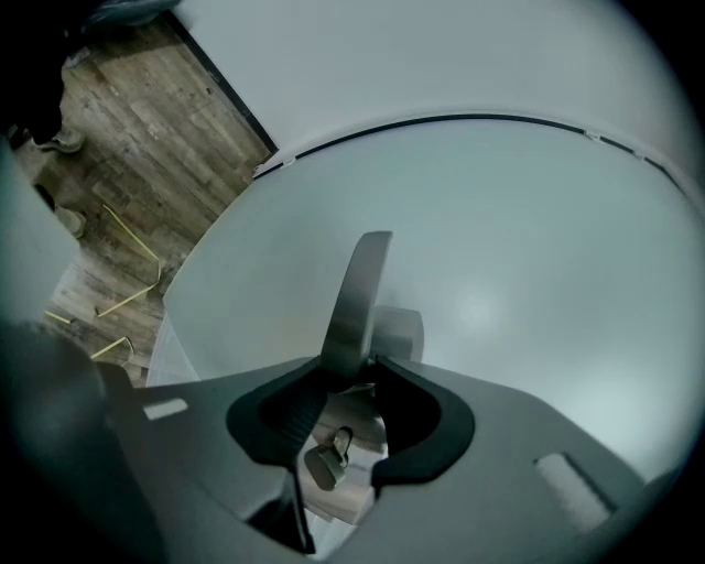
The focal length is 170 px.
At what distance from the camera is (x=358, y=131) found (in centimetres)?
51.9

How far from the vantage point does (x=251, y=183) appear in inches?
32.89

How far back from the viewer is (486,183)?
222 mm

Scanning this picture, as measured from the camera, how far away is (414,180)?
29.0 centimetres

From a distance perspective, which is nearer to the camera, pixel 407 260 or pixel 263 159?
pixel 407 260

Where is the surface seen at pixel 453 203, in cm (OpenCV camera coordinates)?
(16.1, -12.2, 22.9)

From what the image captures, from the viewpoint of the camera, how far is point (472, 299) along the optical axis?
0.514ft

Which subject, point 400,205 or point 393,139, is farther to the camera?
point 393,139

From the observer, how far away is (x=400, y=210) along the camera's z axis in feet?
0.859

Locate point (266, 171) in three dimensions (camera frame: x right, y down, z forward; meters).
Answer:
(-0.488, -0.610, 0.778)

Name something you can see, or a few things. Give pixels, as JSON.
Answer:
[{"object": "handle", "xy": [358, 288]}, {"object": "small lock knob", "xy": [327, 456]}]

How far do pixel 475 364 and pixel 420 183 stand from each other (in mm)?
306

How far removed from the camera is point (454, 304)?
0.162m

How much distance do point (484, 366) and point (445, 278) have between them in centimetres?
10.3

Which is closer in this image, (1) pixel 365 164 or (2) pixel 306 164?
(1) pixel 365 164

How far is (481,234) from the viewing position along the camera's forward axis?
7.33 inches

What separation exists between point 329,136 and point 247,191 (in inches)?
21.06

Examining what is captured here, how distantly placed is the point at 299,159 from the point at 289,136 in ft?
1.001
